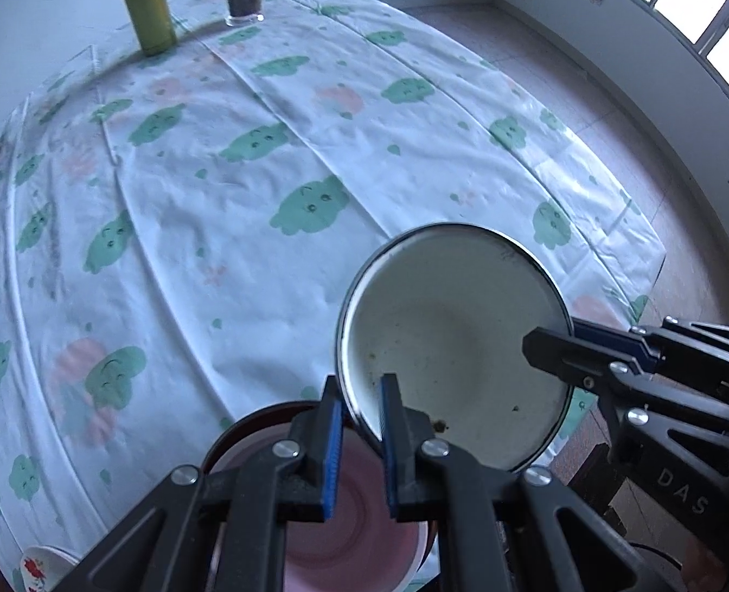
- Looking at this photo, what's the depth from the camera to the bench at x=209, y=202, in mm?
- 250 millimeters
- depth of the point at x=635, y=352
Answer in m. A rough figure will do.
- 0.10 meters
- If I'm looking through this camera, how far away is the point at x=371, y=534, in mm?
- 162 millimeters
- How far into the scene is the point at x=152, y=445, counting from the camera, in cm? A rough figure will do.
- 19 centimeters
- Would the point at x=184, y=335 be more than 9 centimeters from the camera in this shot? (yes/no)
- yes
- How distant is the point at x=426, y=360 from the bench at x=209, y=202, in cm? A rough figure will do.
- 21 centimeters
